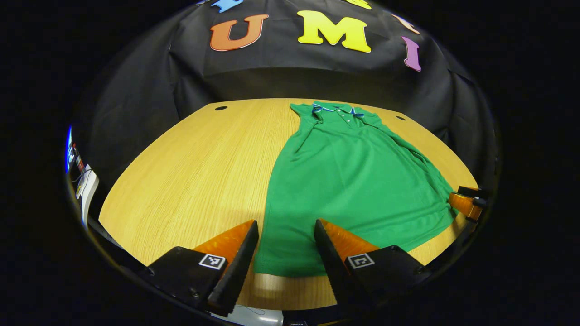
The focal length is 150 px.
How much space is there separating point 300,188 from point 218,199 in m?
0.118

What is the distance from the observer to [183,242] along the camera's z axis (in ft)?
0.397

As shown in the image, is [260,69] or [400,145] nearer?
[400,145]

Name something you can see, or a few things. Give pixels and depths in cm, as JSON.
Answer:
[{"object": "wooden table", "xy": [204, 172], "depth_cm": 22.1}, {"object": "green polo shirt", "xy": [358, 181], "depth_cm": 20.3}]

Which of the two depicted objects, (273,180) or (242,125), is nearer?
(273,180)

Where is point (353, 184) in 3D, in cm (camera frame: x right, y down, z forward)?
(9.6, 3.1, 19.9)

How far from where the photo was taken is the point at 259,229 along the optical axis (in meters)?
0.151

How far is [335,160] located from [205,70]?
2.402 ft

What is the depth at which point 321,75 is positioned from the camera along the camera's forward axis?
1.663 ft

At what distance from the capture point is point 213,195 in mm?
185

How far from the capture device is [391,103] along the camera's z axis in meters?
0.540

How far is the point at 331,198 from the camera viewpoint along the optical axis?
0.183m

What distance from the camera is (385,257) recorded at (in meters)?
0.060

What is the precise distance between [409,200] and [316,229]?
16.5cm

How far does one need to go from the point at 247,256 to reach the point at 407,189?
0.824 ft

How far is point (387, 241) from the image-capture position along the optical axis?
0.125 m

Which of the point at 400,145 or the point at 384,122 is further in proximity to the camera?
the point at 384,122

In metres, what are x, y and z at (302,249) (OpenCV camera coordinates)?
(0.015, 0.102, 0.133)
